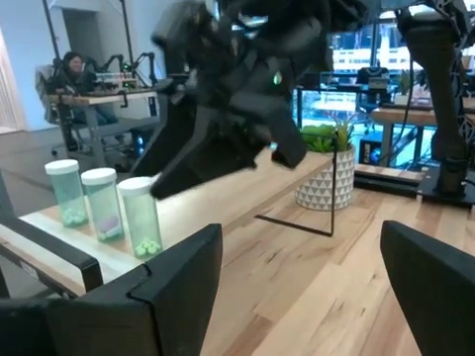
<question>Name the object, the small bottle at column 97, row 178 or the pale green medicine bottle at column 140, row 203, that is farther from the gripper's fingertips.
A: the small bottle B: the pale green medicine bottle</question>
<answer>A</answer>
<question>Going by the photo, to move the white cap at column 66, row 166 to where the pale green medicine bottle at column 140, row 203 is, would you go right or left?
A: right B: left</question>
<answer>A</answer>
